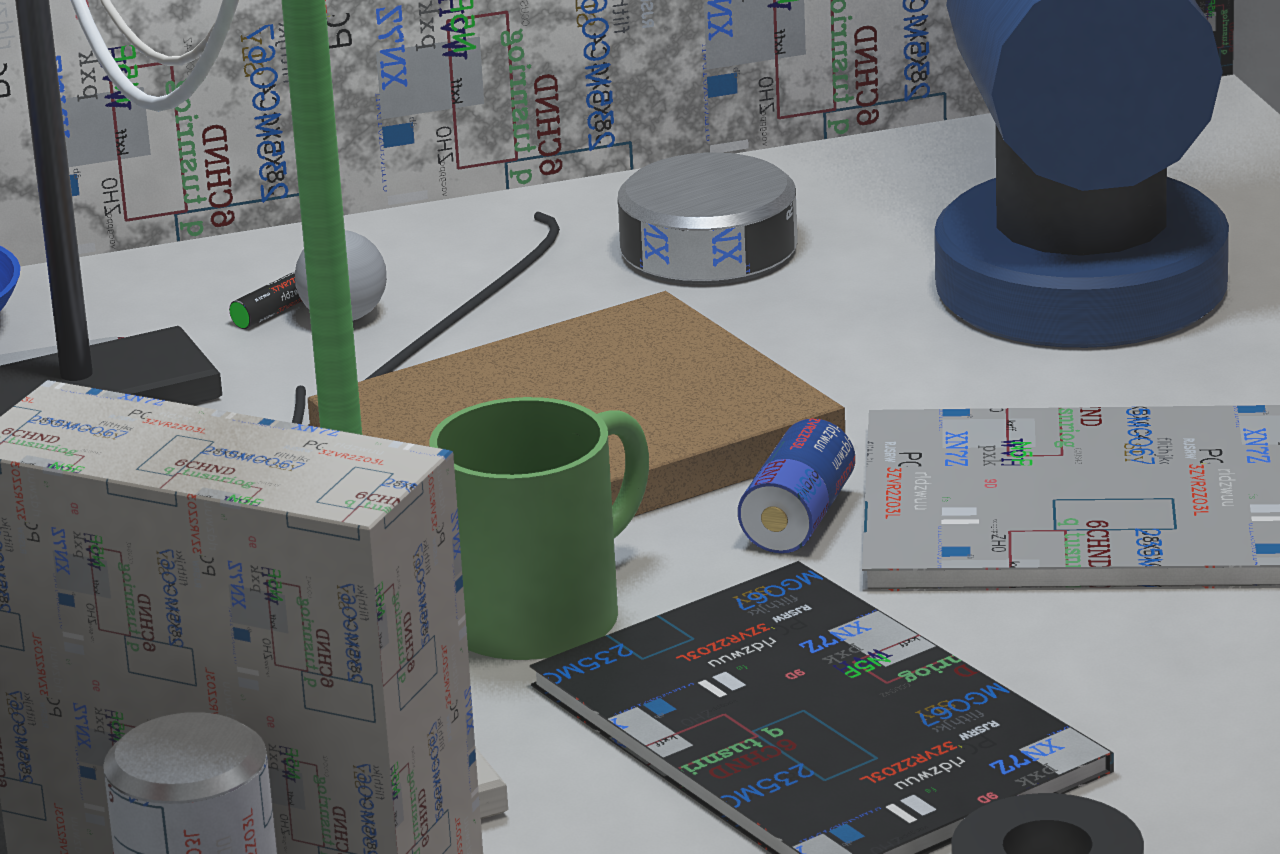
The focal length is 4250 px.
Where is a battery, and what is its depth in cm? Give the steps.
Position in the image: (796, 486)
Endpoints: (764, 464), (829, 507)
Size in pixels = sqrt((829 - 764)**2 + (507 - 464)**2) = 78 px
Actual size ~ 3.2 cm
Distance = focal length * actual size / size in pixels = 4250 * 3.2 / 78 = 174.4 cm
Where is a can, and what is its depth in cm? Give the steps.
Position in the image: (707, 218)
Endpoints: (619, 218), (796, 218)
Size in pixels = 796 - 619 = 177 px
Actual size ~ 8.4 cm
Distance = focal length * actual size / size in pixels = 4250 * 8.4 / 177 = 201.7 cm
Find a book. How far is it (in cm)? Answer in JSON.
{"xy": [816, 718], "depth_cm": 162.5}
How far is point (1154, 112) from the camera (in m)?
1.884
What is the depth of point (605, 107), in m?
2.258
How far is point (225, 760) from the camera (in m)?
1.376
